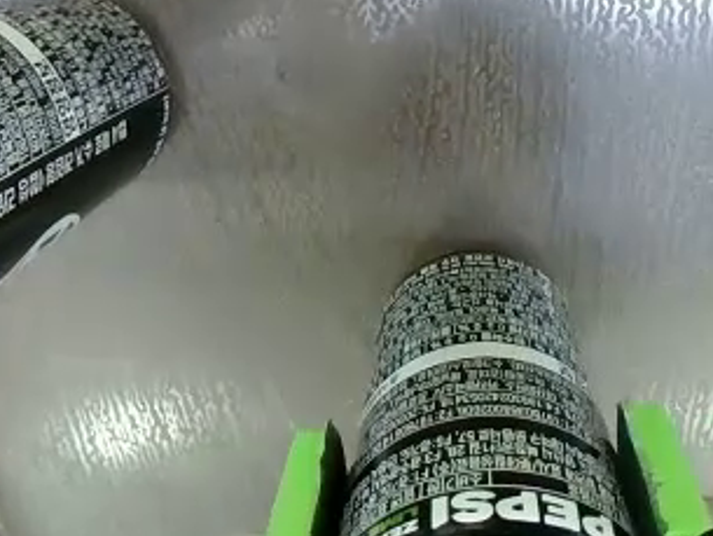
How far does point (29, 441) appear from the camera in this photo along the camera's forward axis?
0.260 meters

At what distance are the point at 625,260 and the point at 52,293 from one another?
0.161m

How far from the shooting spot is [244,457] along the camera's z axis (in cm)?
25.1

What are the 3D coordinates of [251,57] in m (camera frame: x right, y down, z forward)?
(-0.026, -0.051, 0.201)

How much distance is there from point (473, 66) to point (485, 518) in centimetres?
12.3

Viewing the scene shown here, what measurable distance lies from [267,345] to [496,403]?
4.52 inches

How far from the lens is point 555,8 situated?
0.188 metres

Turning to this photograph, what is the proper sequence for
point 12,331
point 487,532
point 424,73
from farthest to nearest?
point 12,331
point 424,73
point 487,532

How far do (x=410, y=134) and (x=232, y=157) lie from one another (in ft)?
0.150

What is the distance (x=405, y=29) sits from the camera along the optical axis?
194mm

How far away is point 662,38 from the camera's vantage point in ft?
0.616

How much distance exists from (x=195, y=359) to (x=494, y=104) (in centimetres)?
11.0

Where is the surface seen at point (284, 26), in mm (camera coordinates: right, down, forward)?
(-18, -58, 197)

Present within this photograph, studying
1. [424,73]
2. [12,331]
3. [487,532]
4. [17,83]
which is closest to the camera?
[487,532]

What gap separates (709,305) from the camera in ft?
0.703

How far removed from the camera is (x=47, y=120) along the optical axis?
14.1 cm

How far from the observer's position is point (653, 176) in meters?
0.202

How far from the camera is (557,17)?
0.620ft

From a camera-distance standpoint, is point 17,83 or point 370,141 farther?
point 370,141

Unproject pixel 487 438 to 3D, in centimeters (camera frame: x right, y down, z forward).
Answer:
(1.9, 2.5, 12.0)

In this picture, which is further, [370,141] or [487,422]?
[370,141]

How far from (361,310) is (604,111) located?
0.082m
